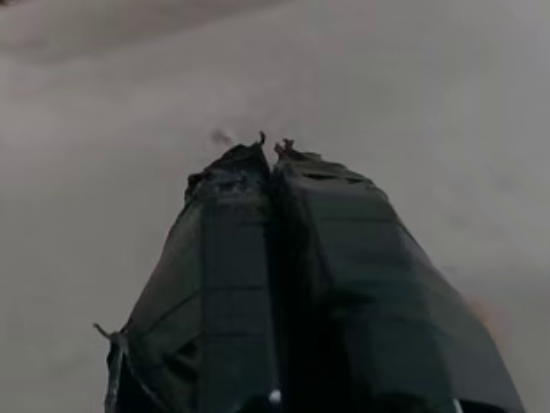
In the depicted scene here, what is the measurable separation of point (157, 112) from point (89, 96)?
11 mm

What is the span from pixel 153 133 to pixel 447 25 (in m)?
0.05

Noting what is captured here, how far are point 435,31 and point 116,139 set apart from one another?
0.174 ft

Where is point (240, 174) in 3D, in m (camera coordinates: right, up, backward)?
(-0.005, 0.004, -0.092)

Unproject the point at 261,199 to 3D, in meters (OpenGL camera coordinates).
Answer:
(-0.002, 0.001, -0.081)

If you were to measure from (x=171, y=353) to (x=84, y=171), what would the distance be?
0.05 m

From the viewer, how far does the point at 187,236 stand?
76 mm

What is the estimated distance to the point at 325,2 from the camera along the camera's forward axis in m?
0.11

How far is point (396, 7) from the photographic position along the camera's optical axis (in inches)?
4.38

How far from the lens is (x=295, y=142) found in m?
0.11

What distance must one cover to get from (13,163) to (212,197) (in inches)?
1.51

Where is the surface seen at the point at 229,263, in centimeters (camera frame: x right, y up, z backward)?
(-0.4, -0.5, -6.9)

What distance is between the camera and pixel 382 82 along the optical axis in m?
0.11

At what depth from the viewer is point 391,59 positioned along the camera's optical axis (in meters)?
0.11

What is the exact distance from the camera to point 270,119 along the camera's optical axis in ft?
0.35

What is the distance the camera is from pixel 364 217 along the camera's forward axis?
7.5 centimetres

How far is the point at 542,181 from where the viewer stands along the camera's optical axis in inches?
4.43
